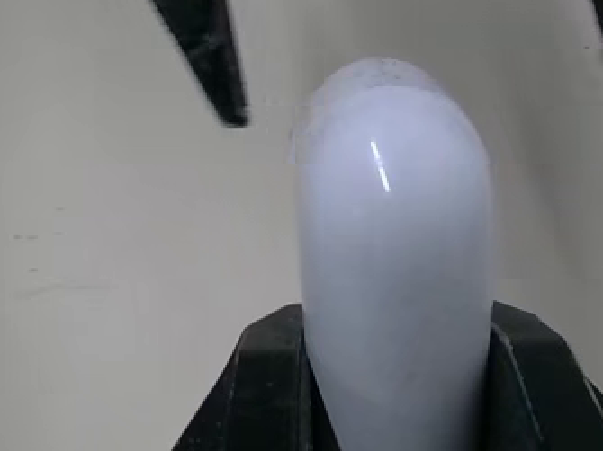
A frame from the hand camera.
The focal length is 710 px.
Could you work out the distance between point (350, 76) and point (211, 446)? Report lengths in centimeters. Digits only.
4.2

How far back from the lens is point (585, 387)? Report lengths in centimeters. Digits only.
6.7

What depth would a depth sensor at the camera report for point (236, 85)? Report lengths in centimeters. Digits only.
7.8

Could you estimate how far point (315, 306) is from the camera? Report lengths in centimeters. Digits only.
7.3

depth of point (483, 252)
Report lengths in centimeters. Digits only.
7.1

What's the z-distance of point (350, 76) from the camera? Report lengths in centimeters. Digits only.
7.9

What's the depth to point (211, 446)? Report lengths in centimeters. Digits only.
6.5

